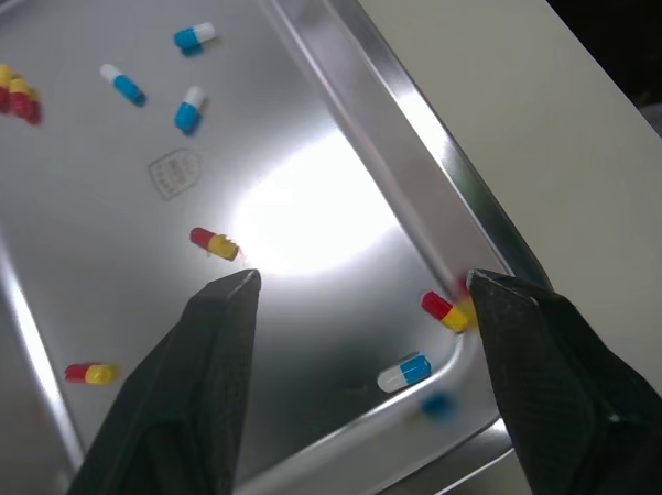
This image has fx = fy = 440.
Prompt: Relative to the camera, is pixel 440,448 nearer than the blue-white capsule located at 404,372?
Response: Yes

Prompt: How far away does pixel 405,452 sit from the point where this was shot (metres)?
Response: Roughly 0.144 metres

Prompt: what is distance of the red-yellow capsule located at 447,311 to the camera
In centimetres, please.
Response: Roughly 16.7 centimetres

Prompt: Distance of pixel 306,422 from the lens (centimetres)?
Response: Roughly 16.9 centimetres

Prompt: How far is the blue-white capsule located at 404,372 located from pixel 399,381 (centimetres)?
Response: Roughly 0.4 centimetres

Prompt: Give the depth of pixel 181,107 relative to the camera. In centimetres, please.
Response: Roughly 19.0 centimetres

